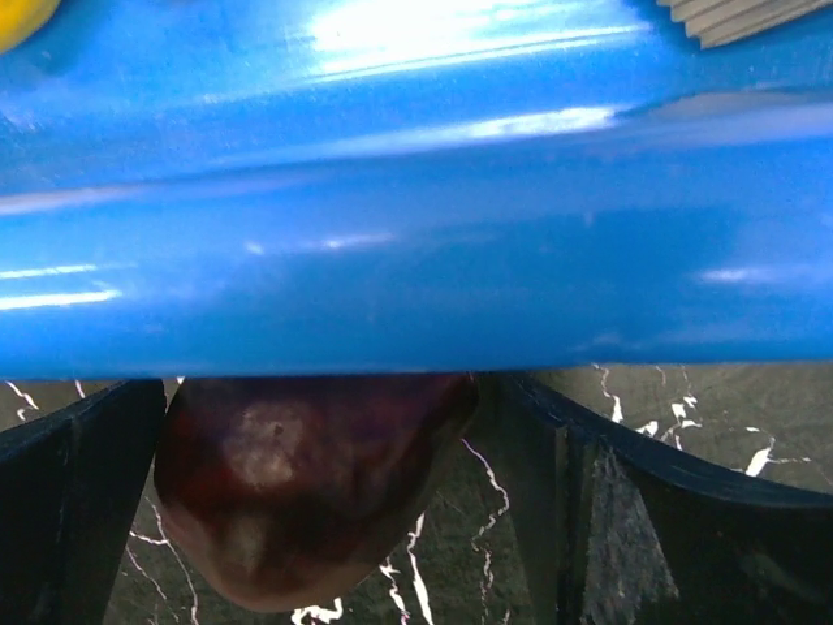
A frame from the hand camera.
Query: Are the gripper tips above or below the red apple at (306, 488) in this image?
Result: above
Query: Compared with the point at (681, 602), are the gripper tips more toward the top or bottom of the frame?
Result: top
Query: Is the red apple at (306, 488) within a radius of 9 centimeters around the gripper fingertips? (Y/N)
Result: Y
